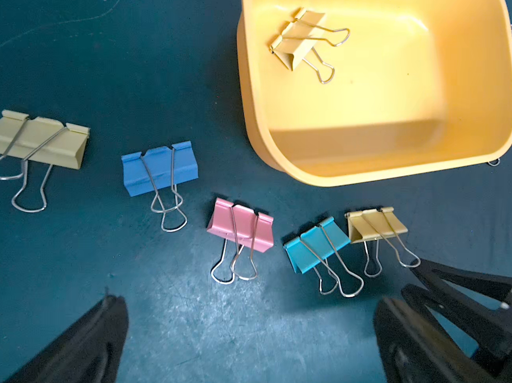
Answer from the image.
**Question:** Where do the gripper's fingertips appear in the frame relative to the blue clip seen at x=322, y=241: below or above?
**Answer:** below

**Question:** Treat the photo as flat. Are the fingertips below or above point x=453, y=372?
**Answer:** above

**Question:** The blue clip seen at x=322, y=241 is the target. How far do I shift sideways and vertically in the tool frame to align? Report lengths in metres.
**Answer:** right 0.063 m, then down 0.075 m

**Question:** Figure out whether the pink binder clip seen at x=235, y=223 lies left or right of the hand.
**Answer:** left

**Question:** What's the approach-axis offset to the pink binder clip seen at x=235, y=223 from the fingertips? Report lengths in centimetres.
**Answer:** 10.3 cm

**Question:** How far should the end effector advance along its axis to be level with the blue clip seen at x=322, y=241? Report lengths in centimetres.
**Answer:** 11.7 cm

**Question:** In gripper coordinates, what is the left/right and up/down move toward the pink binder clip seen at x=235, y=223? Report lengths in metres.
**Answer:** left 0.012 m, then down 0.046 m

